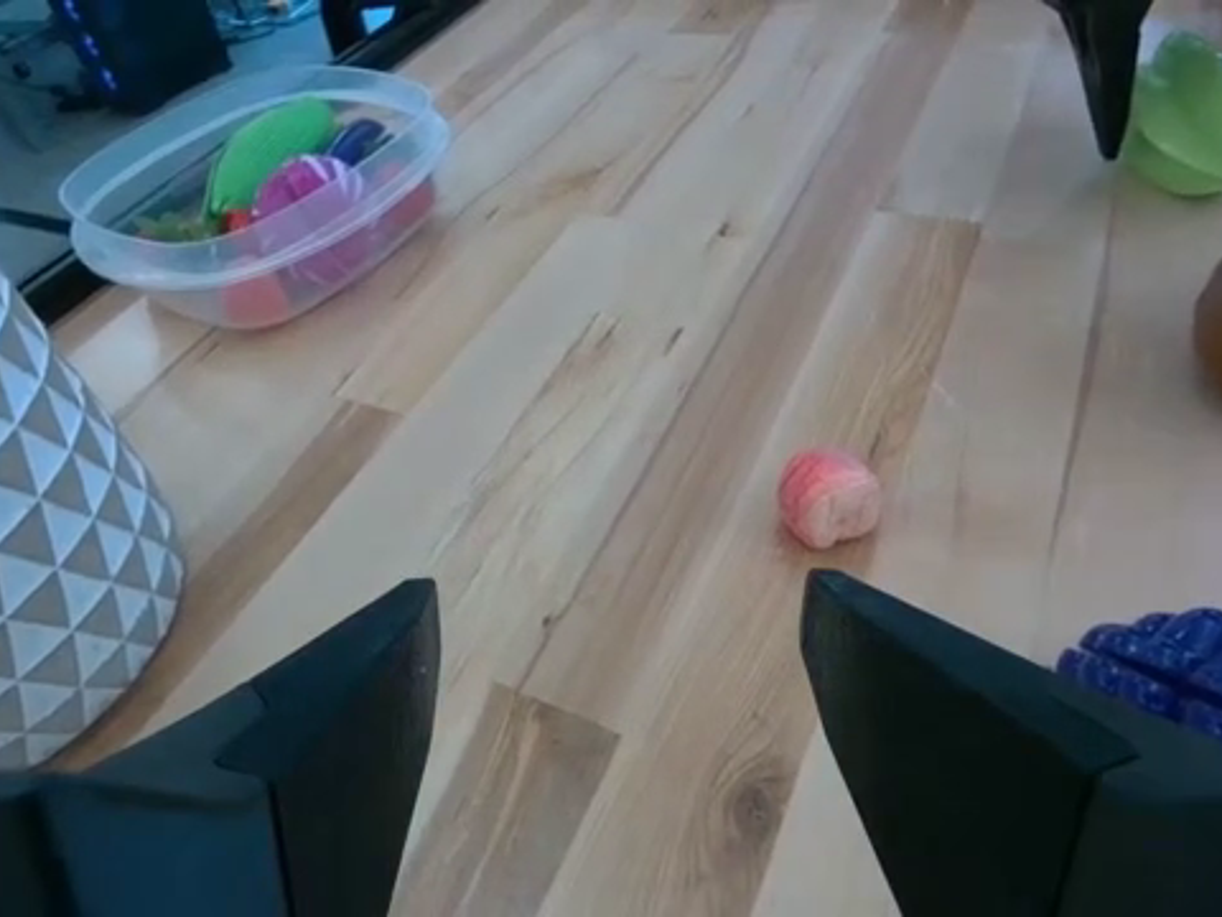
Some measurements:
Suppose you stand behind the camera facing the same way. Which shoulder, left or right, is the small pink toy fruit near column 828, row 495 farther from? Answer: Left
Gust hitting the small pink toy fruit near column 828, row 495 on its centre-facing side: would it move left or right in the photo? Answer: Right
